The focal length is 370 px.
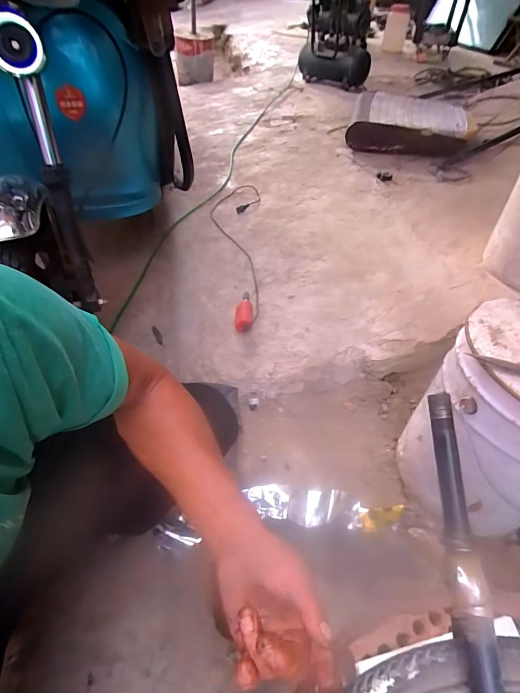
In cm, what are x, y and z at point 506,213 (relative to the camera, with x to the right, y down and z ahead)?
(67.7, -36.5, 102.1)

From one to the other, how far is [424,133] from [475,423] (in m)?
1.553

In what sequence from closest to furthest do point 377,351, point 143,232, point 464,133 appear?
point 377,351 → point 143,232 → point 464,133

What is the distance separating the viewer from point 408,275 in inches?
43.46

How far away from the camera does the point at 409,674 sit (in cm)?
38.3

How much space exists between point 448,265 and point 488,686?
995 mm

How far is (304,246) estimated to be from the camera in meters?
1.268

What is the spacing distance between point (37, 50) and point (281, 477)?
2.874 ft

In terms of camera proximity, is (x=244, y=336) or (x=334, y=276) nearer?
(x=244, y=336)

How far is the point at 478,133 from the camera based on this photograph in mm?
1783

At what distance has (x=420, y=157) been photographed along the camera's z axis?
5.459 ft

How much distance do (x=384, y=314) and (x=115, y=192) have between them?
32.08 inches

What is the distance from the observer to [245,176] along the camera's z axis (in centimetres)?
168.1

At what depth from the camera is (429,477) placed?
723 mm

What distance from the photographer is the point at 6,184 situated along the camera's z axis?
658 mm

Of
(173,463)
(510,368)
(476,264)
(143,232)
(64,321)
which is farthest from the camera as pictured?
(143,232)

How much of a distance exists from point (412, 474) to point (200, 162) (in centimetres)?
170.5

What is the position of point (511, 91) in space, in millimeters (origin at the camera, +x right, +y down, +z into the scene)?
(1320, -1338, 1953)

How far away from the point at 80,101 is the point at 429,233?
1.071 m

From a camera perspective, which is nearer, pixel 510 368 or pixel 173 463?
pixel 173 463

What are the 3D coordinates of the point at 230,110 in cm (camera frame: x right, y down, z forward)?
(-18.2, -145.2, 228.5)

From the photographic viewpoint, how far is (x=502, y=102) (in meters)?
1.932

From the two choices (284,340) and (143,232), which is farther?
(143,232)
